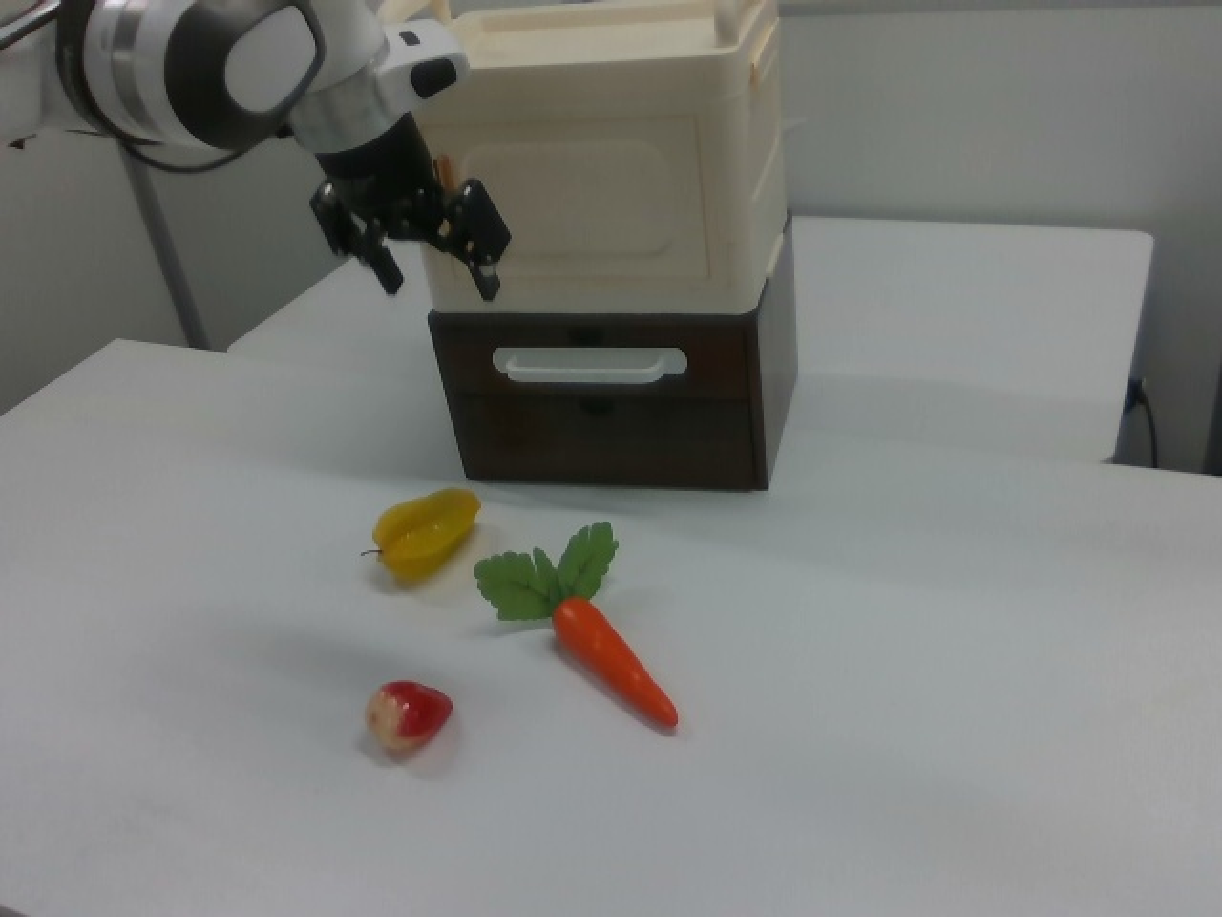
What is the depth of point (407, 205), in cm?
86.4
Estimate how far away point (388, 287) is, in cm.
95.4
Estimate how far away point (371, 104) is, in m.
0.78
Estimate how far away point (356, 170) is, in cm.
81.5
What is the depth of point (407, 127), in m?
0.82
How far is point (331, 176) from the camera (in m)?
0.83
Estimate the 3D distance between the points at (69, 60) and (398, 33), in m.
0.22
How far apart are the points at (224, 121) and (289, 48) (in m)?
0.06
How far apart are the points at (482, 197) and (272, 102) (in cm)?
19.9
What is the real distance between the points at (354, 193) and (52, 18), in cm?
21.6
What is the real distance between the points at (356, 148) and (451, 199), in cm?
7.7
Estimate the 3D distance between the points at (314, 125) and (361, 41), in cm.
6.5
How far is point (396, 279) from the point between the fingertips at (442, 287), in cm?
4.3
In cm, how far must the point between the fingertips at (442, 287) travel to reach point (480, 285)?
5.1
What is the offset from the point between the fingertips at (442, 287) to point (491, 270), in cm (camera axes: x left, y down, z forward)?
-4.5, -0.7, -4.1
